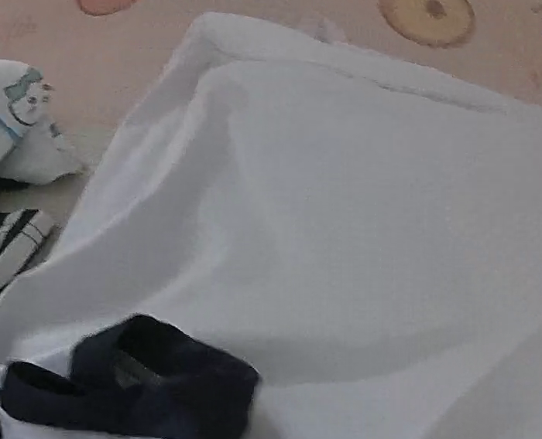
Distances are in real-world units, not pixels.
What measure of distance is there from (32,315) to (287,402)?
0.339 ft

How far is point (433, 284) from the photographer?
176 mm

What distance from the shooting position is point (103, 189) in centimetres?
21.0

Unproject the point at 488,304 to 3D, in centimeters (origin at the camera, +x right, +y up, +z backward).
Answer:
(8.5, -2.7, -17.0)

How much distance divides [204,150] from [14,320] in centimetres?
11.3

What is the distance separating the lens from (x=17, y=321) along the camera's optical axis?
16.3 centimetres

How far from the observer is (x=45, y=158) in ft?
0.736

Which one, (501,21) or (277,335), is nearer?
(277,335)

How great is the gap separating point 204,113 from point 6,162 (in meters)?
0.103

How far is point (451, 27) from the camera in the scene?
29.8 cm

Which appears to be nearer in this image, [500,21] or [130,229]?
[130,229]

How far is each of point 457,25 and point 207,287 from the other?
259 millimetres

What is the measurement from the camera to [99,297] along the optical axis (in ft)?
0.577

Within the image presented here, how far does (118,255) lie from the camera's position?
0.599 feet

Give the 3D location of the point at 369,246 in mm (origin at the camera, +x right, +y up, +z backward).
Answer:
(39, -9, -186)

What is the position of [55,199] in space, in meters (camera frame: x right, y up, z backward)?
(-0.104, 0.013, -0.218)

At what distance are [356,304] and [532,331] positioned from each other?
0.072m

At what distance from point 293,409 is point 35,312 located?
10.5cm

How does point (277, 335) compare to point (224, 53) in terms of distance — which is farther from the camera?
point (224, 53)

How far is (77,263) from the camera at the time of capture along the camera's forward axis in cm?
17.6

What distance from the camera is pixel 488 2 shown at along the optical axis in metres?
0.298
